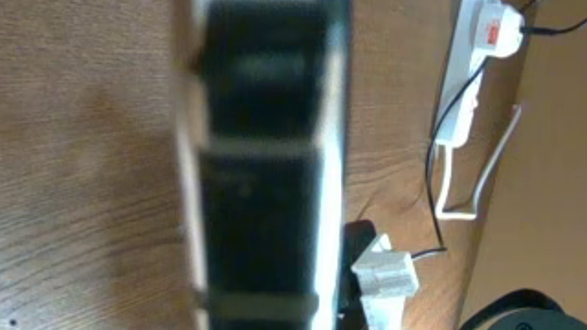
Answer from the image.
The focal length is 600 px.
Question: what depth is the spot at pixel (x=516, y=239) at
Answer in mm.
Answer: 1007 mm, roughly.

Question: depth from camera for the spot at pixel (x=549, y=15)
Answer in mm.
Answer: Approximately 962 mm.

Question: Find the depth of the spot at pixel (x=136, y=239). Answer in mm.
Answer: I'd estimate 292 mm.

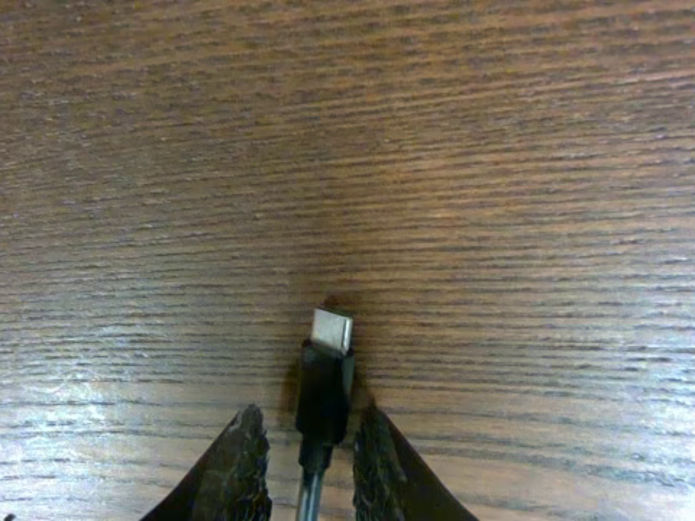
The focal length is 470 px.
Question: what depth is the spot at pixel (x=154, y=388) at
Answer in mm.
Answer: 107 mm, roughly.

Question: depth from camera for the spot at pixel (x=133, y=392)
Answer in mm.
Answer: Approximately 108 mm.

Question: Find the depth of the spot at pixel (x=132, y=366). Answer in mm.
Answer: I'd estimate 107 mm.

